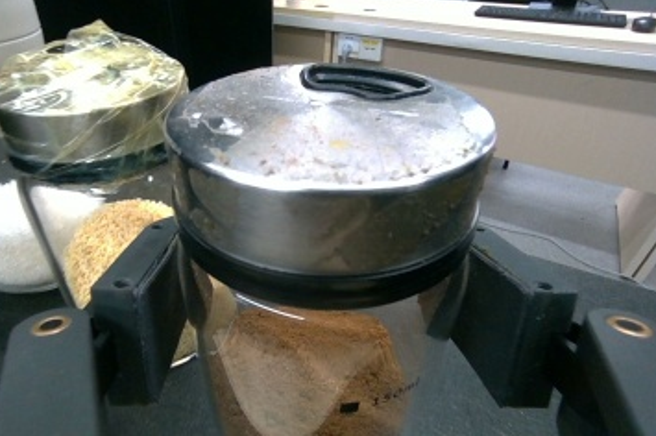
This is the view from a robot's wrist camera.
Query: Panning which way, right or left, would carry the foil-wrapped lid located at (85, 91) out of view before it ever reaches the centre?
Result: right
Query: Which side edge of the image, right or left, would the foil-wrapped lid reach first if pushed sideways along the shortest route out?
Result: left
